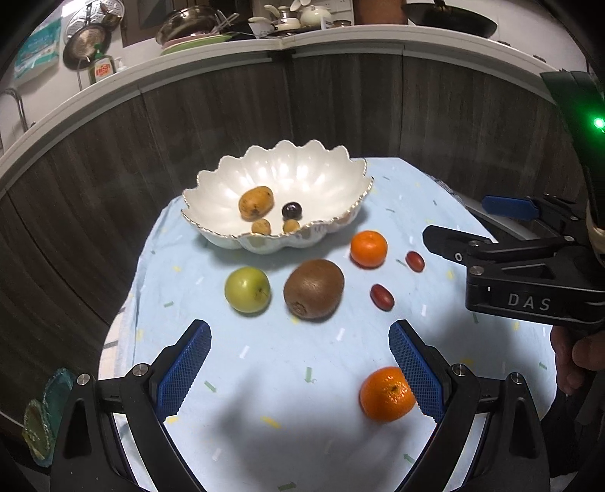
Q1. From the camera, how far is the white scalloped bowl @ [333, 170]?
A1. The z-distance from the camera to the white scalloped bowl @ [333, 170] is 384 mm.

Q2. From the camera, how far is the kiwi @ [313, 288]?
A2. The z-distance from the camera to the kiwi @ [313, 288] is 207 mm.

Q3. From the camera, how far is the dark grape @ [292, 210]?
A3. The z-distance from the camera to the dark grape @ [292, 210] is 325 mm.

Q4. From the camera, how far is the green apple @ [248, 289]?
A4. The z-distance from the camera to the green apple @ [248, 289] is 220 mm.

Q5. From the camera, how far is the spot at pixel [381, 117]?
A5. The z-distance from the camera to the spot at pixel [381, 117] is 474 mm.

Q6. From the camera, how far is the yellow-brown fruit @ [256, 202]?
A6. The z-distance from the camera to the yellow-brown fruit @ [256, 202] is 329 mm.

